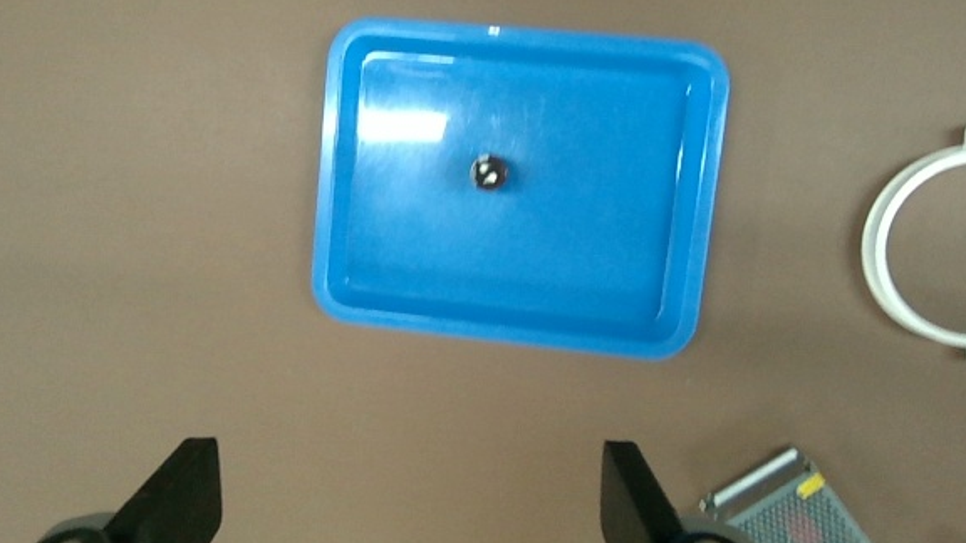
Along the hand's own axes, what displacement gets it to the blue tray at (582, 253) (m)? No need to be exact. Format: JSON Positive means right and up and forward.

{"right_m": 0.13, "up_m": 0.01, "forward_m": 0.42}

